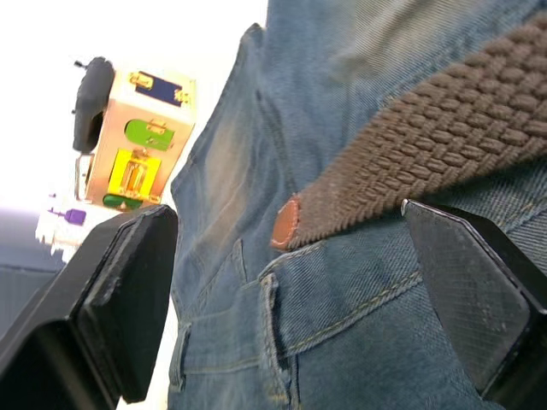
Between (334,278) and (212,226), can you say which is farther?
(212,226)

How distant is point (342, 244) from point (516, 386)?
0.103 meters

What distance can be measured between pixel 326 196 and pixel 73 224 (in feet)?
1.857

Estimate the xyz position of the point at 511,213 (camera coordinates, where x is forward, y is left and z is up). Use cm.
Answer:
(9.6, -7.0, -0.4)

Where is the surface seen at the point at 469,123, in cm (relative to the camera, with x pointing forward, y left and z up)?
(9.9, -5.9, 2.3)

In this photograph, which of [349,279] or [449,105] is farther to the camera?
[349,279]

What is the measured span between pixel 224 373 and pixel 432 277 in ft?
0.689

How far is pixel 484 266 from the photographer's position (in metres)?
0.066

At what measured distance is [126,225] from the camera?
2.94 inches

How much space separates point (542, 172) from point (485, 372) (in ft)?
0.187

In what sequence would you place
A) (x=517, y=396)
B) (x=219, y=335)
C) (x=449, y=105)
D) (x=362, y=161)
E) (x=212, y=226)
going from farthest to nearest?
1. (x=212, y=226)
2. (x=219, y=335)
3. (x=362, y=161)
4. (x=449, y=105)
5. (x=517, y=396)

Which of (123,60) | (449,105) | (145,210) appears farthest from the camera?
(123,60)

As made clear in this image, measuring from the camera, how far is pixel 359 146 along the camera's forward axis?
6.00 inches

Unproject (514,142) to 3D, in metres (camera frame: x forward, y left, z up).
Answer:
(0.089, -0.065, 0.016)

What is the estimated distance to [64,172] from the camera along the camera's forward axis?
0.785 meters

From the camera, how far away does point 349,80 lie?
0.189 m

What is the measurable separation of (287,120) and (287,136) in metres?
0.014

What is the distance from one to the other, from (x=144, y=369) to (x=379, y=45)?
0.571 feet

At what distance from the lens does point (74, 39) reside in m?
0.557

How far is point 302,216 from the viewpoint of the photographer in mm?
195

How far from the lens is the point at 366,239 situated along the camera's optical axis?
0.150 metres

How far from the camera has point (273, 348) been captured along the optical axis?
0.188m

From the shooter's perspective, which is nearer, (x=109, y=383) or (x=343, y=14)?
(x=109, y=383)
